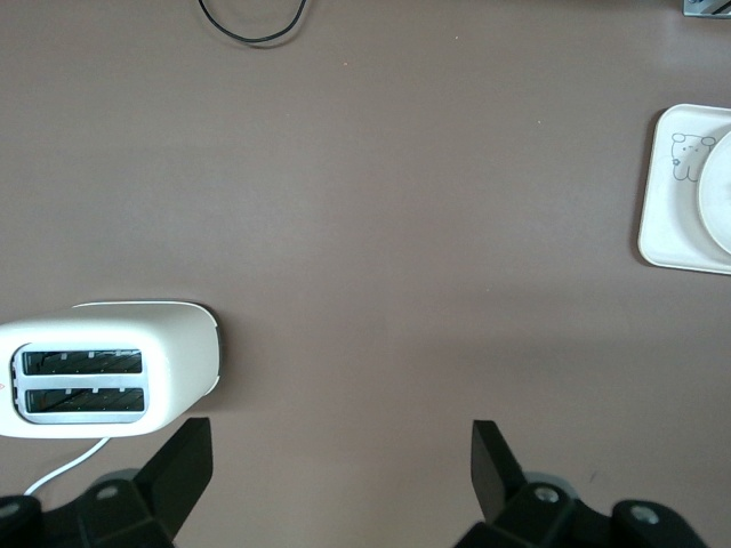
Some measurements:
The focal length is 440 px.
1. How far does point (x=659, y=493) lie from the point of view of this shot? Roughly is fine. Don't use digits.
sixty-three centimetres
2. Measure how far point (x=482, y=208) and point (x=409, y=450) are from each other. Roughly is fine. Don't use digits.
thirty-six centimetres
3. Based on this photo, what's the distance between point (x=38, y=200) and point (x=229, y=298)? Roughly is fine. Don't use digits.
thirty centimetres
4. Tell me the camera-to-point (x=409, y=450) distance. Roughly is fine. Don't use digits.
sixty-three centimetres
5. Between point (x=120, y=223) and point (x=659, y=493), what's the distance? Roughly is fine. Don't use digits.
eighty-six centimetres
